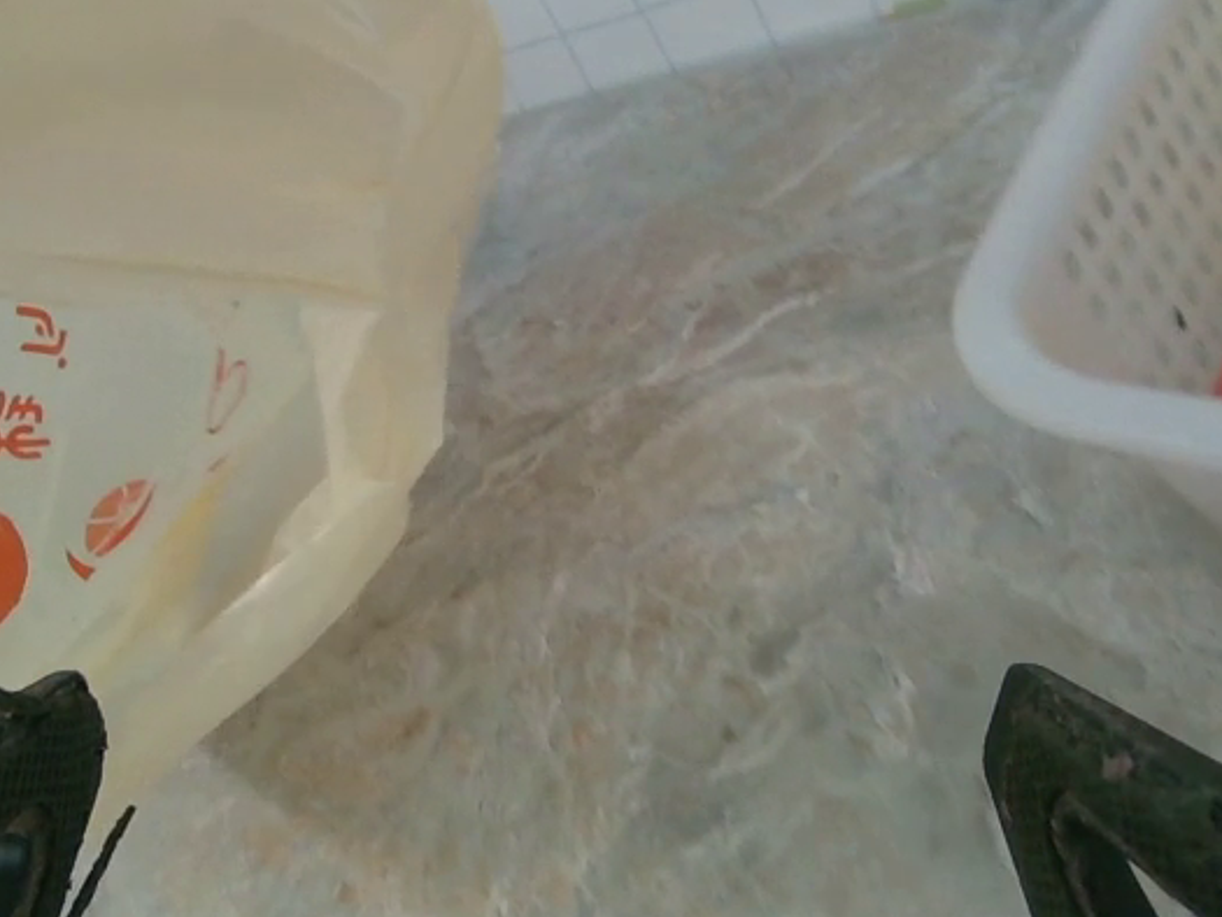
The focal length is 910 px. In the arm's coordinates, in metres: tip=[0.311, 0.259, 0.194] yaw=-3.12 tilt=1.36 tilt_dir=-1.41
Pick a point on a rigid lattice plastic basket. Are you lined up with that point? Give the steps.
Rigid lattice plastic basket: pixel (1099, 224)
Spot straight below the gripper: below the picture
Error right in the picture: about 0.098 m
Error up in the picture: about 0.140 m
Picture right, in the arm's axes = (cos(yaw), sin(yaw)) = (cos(-3.12), sin(-3.12)) = (-1.000, -0.022)
Picture up, in the arm's axes = (-sin(yaw), cos(yaw)) = (0.022, -1.000)
Move = error right * picture right + error up * picture up = 0.098 * (-1.000, -0.022) + 0.140 * (0.022, -1.000) = (-0.095, -0.142) m
Target = tip + move = (0.311, 0.259) + (-0.095, -0.142) = (0.216, 0.117) m
Length of the move = sqrt((-0.095)^2 + (-0.142)^2) = 0.171 m
Lined up (within 0.02 m)? 0.171 >= 0.02, so no
